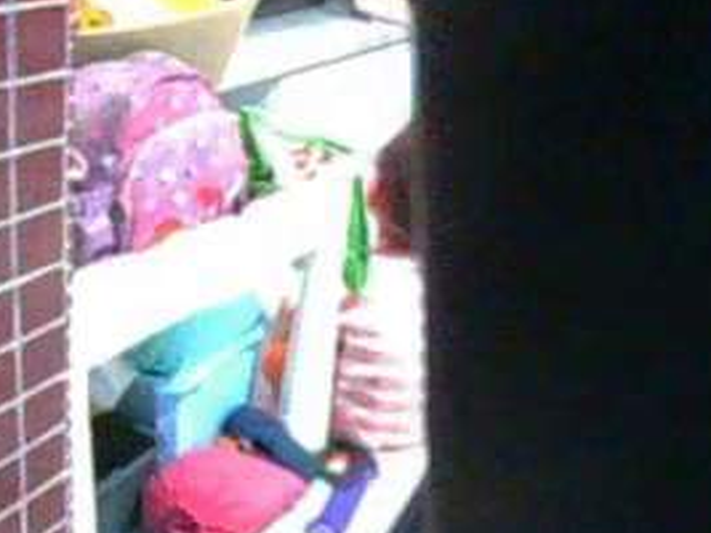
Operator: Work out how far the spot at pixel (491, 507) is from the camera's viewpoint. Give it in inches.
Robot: It's about 2.7 in away.
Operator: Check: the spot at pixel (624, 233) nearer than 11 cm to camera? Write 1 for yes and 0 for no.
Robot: 1
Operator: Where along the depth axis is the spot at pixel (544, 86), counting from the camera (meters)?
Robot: The depth is 0.058 m.
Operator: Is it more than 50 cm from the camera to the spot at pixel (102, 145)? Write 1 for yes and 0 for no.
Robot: 1
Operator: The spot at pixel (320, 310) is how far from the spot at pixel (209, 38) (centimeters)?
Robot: ~33.5 cm
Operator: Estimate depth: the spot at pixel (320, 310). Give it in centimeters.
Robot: 130.8 cm or so.
